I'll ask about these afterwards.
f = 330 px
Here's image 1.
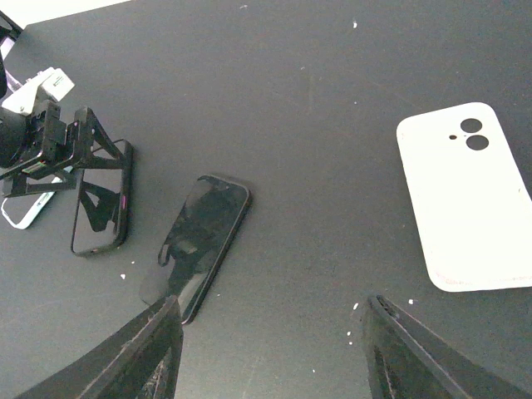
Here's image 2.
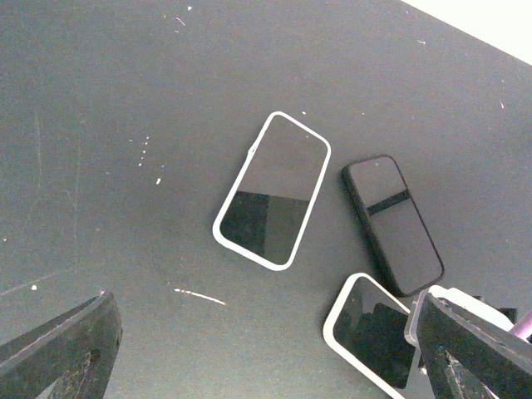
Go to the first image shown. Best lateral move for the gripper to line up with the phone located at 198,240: left.
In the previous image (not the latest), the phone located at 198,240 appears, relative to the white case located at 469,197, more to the left.
